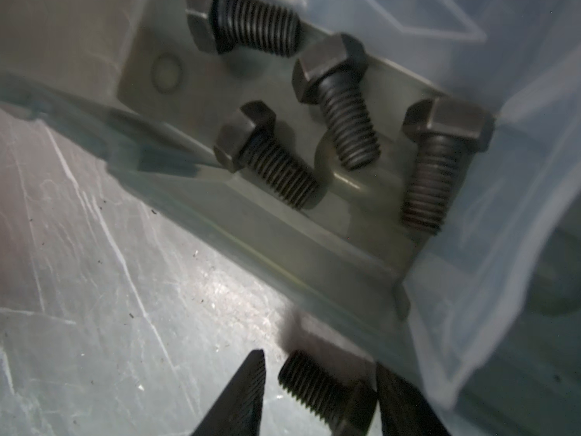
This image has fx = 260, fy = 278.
[request] Would a person facing the camera see the short black bolt at (229, 20) to the left of the black screw at (343, 404)? Answer in JSON.
[reply] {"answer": "no"}
[request] If a sideways scanning beam hits the short black bolt at (229, 20) after the black screw at (343, 404), is it travelling toward the left or right? Answer in JSON.
[reply] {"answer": "left"}
